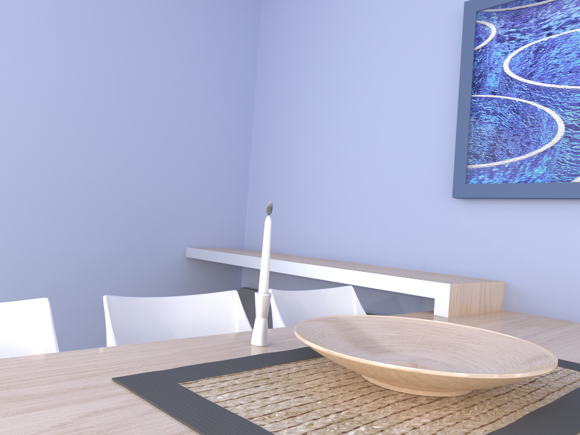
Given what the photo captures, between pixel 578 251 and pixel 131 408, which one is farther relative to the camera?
pixel 578 251

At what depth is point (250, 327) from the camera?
5.10 feet

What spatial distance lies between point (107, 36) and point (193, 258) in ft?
4.58

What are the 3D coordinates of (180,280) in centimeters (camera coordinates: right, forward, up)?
(-68, 315, -39)

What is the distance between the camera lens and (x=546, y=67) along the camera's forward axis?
2021mm

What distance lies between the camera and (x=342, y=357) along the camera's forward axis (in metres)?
0.82

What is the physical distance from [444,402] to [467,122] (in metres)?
1.66

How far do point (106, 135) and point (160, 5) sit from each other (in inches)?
34.1

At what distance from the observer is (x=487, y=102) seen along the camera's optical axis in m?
2.19

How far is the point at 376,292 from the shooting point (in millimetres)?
2641

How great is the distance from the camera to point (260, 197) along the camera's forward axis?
3.40 metres

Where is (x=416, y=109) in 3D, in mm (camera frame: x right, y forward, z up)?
(637, 2539, 545)

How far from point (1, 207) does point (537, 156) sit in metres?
2.46

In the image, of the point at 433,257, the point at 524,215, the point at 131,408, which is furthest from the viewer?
the point at 433,257

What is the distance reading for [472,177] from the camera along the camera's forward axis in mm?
2221

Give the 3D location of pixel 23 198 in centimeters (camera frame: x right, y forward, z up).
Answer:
(-134, 253, 10)

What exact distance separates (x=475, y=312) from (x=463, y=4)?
4.76 feet

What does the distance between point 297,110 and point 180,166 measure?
2.66 feet

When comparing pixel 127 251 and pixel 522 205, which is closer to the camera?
pixel 522 205

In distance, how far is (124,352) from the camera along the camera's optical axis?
1.06 meters

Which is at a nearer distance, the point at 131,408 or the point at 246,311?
the point at 131,408

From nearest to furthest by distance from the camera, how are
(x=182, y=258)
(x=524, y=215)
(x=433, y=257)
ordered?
(x=524, y=215)
(x=433, y=257)
(x=182, y=258)

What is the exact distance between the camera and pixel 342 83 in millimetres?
2915
